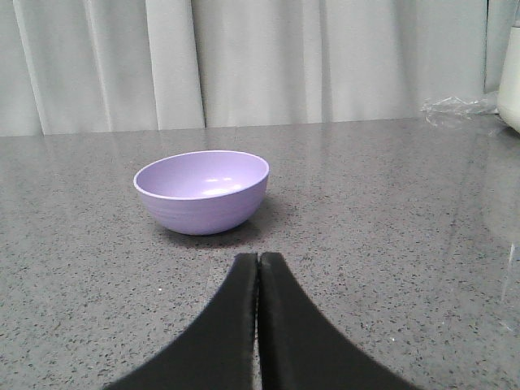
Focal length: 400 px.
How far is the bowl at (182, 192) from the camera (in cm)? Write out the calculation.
Real span ≈ 11.6 cm
Edge pixels: (138, 192), (265, 192)
Apparent span = 265 − 138 = 127 px
Depth = focal length × real span / apparent span = 400 × 11.6 / 127 = 36.5 cm
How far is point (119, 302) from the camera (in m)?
0.31
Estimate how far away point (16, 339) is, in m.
0.28
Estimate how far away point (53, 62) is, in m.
0.77
